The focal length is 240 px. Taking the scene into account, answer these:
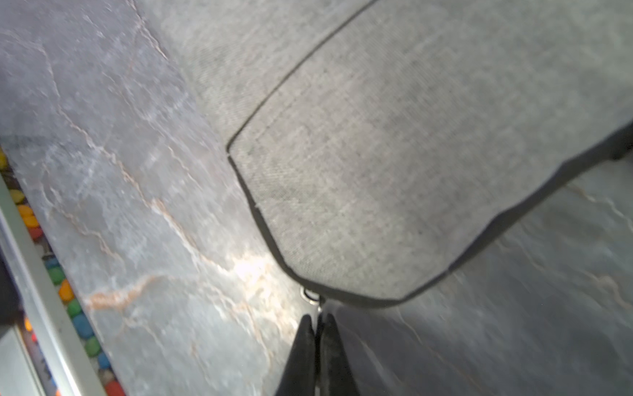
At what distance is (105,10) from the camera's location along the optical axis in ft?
0.53

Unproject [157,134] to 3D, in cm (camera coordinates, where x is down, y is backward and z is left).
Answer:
(-3.3, -13.4, 8.9)

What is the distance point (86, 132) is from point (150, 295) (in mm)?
104

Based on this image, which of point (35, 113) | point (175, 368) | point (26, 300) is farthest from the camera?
point (35, 113)

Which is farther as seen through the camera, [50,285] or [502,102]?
[50,285]

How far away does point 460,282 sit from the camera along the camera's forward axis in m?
0.10

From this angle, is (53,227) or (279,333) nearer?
(279,333)

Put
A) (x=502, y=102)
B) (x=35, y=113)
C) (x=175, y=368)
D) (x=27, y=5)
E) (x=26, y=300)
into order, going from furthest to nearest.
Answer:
(x=27, y=5) > (x=35, y=113) > (x=26, y=300) > (x=175, y=368) > (x=502, y=102)

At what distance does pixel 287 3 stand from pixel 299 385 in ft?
0.42

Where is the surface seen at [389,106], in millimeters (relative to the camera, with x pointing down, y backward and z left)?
(-31, -89, -26)

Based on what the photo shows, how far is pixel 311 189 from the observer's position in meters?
0.10

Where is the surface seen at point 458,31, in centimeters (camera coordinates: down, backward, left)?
(-5.5, -8.6, -5.0)

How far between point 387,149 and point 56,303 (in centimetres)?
19.1

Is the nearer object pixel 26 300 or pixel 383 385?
pixel 383 385

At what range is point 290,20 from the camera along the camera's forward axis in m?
0.10

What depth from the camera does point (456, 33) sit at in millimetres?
87

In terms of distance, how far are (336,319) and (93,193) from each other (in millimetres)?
147

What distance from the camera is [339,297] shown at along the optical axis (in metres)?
0.10

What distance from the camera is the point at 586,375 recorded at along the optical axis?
3.34 inches

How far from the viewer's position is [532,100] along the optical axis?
84 mm

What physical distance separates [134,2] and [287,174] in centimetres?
16.2

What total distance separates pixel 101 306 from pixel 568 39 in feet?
0.73

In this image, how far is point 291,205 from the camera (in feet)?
0.35
